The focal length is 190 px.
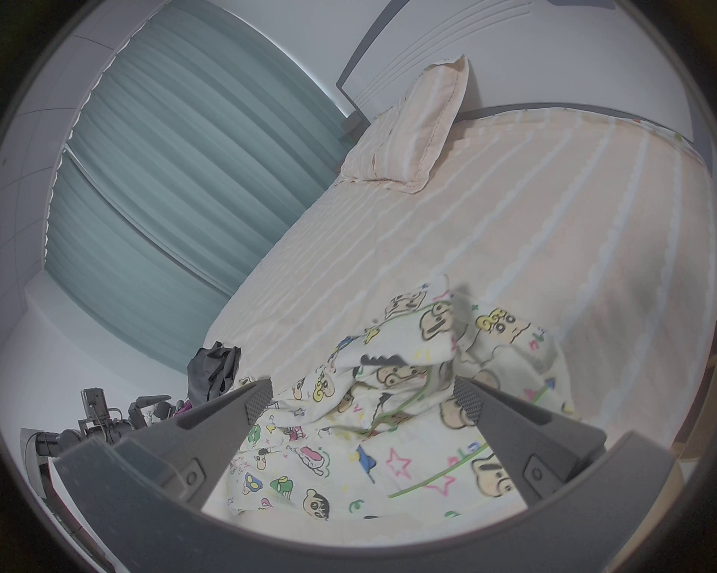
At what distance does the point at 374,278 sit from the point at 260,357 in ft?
1.178

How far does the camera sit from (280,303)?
539mm

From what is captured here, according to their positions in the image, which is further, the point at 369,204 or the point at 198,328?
the point at 198,328

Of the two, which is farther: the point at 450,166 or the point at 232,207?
the point at 232,207

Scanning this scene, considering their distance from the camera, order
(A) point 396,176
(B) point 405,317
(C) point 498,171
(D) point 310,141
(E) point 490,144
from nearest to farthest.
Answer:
(B) point 405,317 < (C) point 498,171 < (E) point 490,144 < (A) point 396,176 < (D) point 310,141

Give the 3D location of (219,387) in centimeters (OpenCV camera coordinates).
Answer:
(-44.1, 32.0, 49.0)

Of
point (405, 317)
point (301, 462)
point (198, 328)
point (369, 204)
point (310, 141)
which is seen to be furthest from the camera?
point (198, 328)

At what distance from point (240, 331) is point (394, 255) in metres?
0.673

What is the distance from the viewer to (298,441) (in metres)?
0.215

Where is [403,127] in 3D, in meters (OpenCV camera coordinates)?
(0.116, -0.411, 0.405)

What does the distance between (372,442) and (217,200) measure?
170.0 centimetres

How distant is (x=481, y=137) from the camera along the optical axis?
0.352m

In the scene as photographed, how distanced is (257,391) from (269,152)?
1.612 meters

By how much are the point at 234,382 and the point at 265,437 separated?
0.985ft

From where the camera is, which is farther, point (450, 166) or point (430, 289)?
point (450, 166)

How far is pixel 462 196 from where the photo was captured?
294 millimetres

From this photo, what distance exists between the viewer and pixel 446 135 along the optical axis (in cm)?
38.7

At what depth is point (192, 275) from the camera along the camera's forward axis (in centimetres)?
137.8

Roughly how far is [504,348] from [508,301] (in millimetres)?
53

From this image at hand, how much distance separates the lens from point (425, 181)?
0.391 meters

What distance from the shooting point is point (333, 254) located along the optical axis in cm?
48.8

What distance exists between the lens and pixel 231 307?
1.087m

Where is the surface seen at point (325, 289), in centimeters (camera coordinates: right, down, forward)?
(-7.1, 0.5, 41.3)
